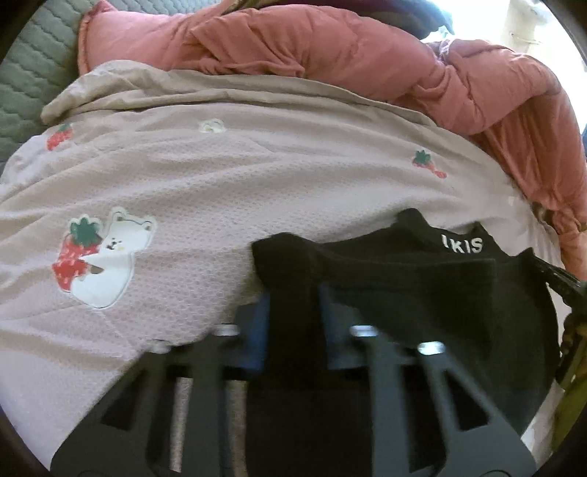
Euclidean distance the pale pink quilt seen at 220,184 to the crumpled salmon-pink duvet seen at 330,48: 11.5 inches.
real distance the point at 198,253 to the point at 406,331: 5.7 inches.
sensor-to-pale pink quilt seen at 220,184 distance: 7.0 inches.
